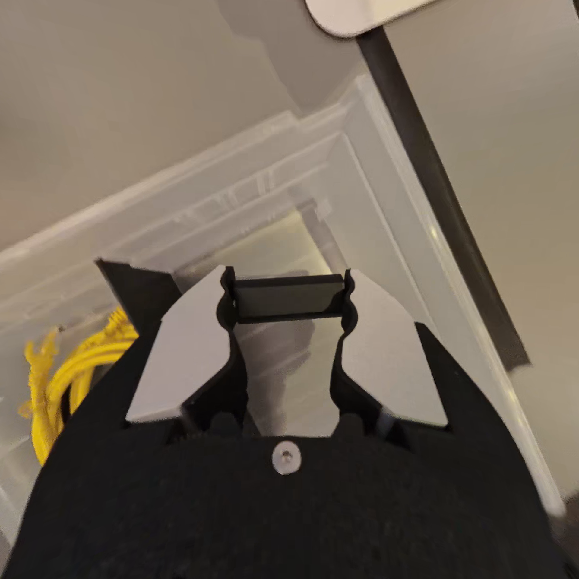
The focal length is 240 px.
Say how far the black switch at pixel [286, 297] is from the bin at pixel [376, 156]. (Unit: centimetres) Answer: 7.5 cm
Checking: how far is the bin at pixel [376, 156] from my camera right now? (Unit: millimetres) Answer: 109 mm
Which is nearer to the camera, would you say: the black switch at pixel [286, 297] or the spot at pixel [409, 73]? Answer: the black switch at pixel [286, 297]
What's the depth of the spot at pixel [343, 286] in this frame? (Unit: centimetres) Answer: 11.2 cm
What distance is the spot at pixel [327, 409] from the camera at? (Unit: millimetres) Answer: 210 mm
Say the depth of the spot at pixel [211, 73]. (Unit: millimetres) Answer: 188 mm
